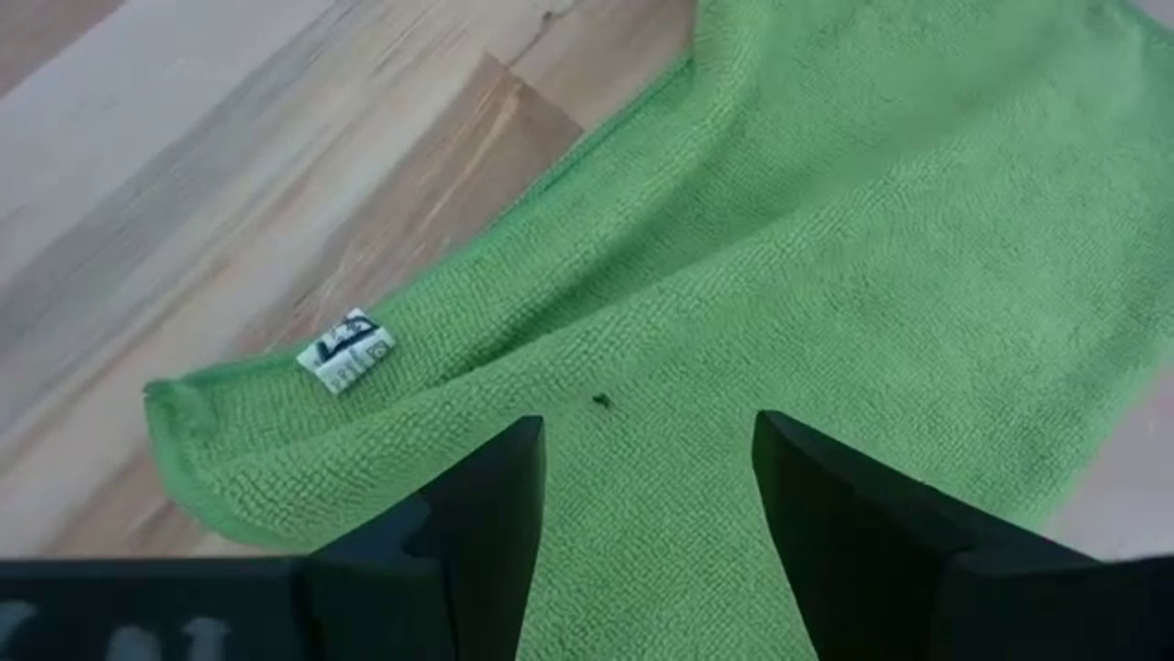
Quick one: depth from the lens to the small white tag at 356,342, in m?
0.152 m
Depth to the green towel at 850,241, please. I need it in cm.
18.1 cm
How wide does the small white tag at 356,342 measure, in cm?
1.9 cm
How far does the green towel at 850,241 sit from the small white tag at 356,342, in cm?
14.6 cm
